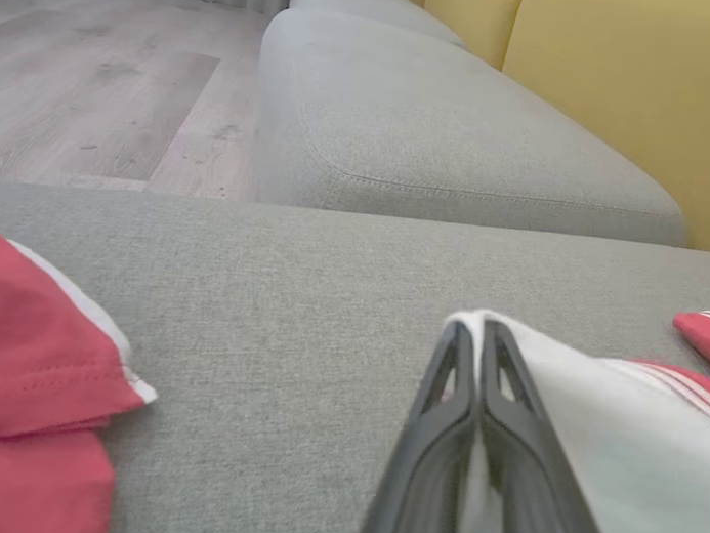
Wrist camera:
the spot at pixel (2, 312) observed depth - 16.7 cm
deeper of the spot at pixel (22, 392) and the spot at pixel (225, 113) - the spot at pixel (225, 113)
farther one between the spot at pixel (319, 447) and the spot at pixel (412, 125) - the spot at pixel (412, 125)
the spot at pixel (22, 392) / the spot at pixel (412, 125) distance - 53.4 cm
